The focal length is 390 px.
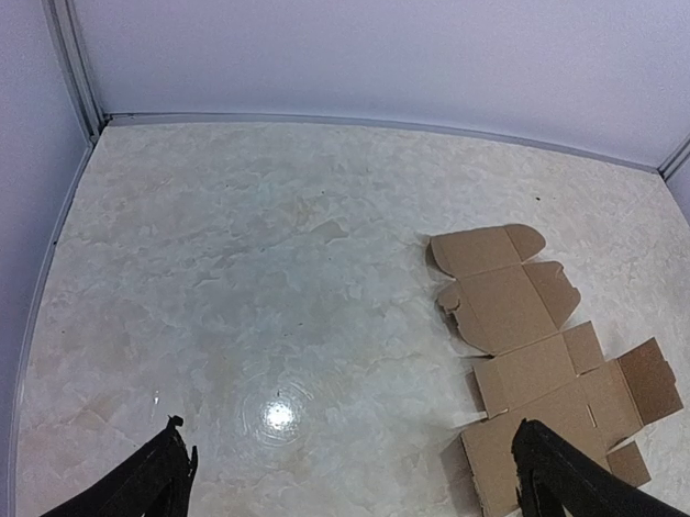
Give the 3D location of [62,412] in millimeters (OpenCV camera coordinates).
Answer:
(-271, 147, 283)

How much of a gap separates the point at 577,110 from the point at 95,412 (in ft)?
2.684

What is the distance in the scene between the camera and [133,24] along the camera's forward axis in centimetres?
39.1

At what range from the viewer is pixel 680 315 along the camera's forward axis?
46.4 centimetres

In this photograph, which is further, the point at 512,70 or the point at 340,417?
the point at 512,70

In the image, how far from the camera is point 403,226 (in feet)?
1.511

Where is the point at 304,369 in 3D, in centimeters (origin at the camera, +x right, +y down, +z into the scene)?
(-3.8, 10.4, 35.2)

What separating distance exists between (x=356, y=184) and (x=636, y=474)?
500mm

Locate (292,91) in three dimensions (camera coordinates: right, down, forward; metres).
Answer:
(-0.076, -0.244, 0.529)

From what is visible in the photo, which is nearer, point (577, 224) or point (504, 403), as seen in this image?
point (504, 403)

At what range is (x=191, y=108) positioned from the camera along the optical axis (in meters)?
0.530

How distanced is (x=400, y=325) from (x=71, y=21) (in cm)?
56.3

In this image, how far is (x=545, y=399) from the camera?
366 mm

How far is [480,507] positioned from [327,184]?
402mm

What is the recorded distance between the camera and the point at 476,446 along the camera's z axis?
0.333 metres

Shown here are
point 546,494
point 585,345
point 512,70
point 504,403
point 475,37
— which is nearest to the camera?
point 546,494

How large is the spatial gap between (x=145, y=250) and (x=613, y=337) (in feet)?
1.930

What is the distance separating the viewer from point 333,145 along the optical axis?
0.518 meters

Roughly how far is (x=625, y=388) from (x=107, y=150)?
74.8cm

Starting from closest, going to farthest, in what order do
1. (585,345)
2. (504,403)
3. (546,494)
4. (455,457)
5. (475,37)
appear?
(546,494) < (455,457) < (504,403) < (585,345) < (475,37)

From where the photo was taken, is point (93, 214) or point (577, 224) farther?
point (577, 224)

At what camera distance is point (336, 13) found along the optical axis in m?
0.427

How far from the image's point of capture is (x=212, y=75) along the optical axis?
0.486m
